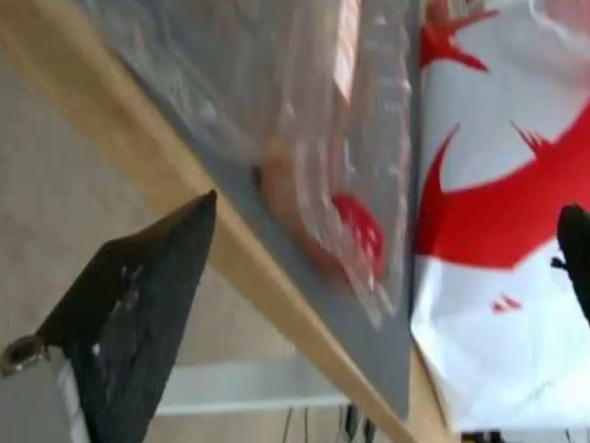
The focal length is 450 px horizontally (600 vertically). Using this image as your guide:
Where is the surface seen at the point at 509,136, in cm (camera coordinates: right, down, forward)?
(16.7, -5.0, 33.1)

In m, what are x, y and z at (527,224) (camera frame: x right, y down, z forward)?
(0.165, 0.001, 0.300)

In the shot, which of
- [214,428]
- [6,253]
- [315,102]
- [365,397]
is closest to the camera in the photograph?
[315,102]

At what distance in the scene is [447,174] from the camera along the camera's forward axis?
35.6cm

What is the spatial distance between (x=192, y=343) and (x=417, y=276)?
0.842m

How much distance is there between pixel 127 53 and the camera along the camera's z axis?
11.7 centimetres

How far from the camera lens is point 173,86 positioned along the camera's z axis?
0.130 metres

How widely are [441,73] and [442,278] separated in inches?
6.63

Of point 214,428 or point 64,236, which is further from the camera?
point 214,428

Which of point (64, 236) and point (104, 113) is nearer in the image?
point (104, 113)

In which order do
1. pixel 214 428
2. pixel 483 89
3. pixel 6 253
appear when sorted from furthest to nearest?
pixel 214 428 → pixel 6 253 → pixel 483 89

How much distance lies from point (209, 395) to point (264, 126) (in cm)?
50.0

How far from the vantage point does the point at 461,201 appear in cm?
33.5

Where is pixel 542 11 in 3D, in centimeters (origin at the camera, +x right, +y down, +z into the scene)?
(18.7, -11.9, 31.6)

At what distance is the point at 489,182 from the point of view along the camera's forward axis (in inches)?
12.85

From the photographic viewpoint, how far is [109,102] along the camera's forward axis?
0.398 ft

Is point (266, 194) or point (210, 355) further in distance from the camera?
point (210, 355)

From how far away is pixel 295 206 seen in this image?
0.562 feet

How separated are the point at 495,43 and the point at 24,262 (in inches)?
27.79

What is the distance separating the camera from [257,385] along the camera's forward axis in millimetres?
584

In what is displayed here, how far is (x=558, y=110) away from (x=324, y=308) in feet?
0.748

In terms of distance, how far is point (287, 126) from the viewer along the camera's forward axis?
0.172 m

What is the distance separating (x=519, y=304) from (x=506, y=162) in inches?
3.19
